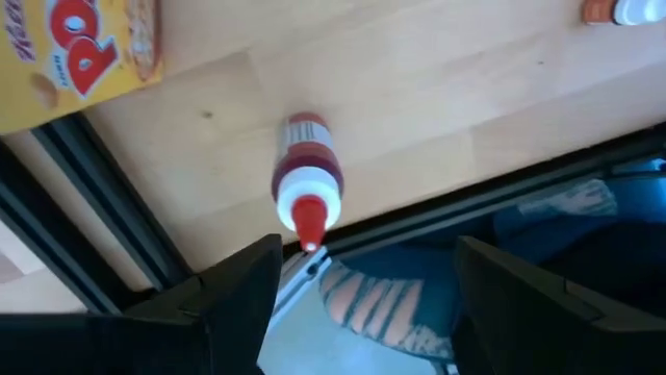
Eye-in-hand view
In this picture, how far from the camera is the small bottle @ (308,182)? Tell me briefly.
Estimated at 5 inches.
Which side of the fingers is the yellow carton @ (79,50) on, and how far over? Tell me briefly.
My estimate is 4 inches to the left.
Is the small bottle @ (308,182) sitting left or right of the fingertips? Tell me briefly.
The answer is left.
